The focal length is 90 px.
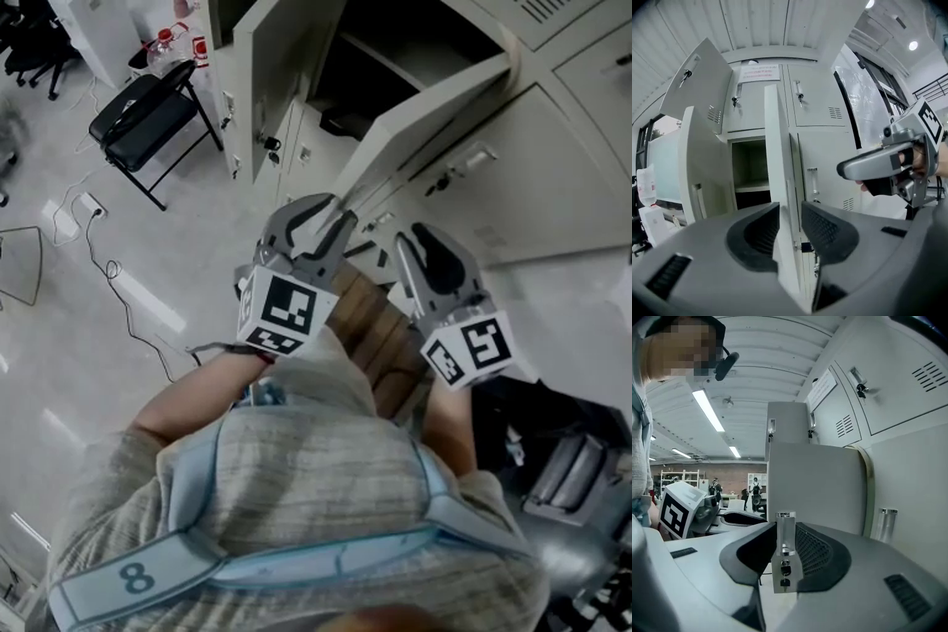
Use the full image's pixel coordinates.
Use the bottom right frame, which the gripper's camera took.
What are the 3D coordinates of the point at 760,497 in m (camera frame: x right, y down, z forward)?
(-1.362, 1.087, 4.046)

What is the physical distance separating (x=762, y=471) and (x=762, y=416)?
3.022 metres

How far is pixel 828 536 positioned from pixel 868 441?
0.268m

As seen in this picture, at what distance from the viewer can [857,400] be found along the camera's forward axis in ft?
0.712

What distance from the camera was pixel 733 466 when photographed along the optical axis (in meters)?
4.277

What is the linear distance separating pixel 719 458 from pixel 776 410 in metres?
4.877

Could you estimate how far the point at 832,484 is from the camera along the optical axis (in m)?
0.202

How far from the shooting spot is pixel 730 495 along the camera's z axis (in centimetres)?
416.2

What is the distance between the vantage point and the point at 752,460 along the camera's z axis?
14.427 feet

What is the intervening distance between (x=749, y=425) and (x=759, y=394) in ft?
3.680

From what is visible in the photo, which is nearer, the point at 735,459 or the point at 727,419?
the point at 727,419

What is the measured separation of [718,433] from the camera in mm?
2405

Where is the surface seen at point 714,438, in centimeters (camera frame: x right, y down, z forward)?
(-260.8, -128.8, 259.4)

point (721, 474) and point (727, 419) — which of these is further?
point (721, 474)

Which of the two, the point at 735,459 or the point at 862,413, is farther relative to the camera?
the point at 735,459

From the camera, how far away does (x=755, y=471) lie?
15.039ft

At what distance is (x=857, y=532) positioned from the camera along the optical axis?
20.0 centimetres
